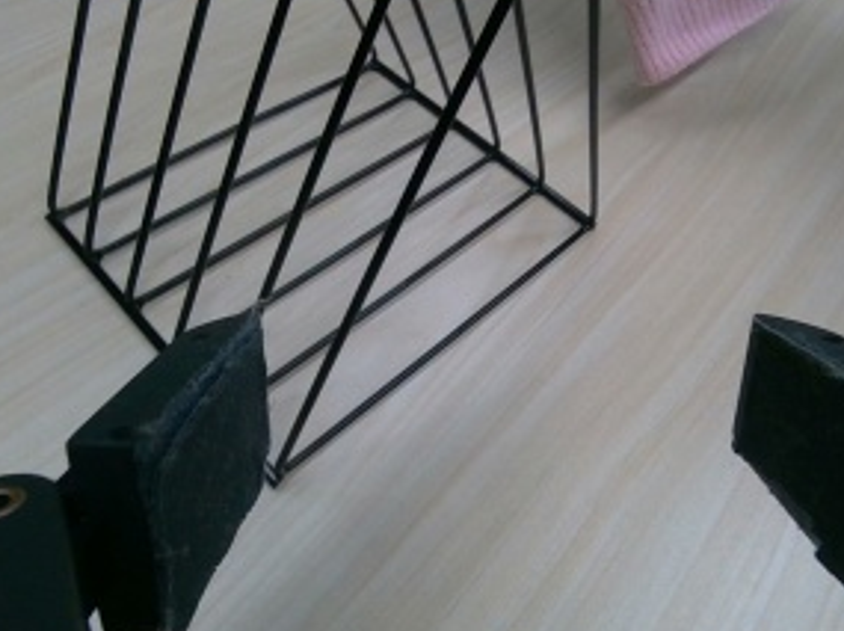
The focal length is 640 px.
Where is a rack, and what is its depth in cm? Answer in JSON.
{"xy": [392, 152], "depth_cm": 32.9}
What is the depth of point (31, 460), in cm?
22.0
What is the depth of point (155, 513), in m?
0.065
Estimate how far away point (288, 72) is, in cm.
35.8
